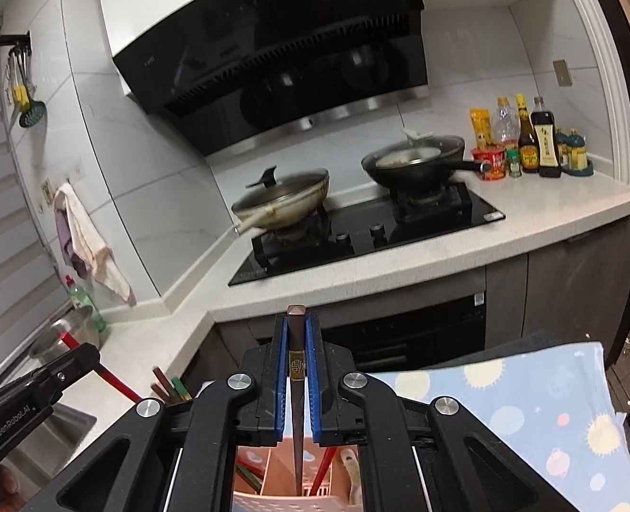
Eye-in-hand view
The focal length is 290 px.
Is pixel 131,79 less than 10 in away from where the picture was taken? no
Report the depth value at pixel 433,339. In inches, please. 27.1 in
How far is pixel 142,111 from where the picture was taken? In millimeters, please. 765 mm
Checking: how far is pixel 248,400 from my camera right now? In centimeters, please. 7.5 cm
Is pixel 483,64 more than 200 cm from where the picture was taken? no
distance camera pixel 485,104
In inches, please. 35.5 in
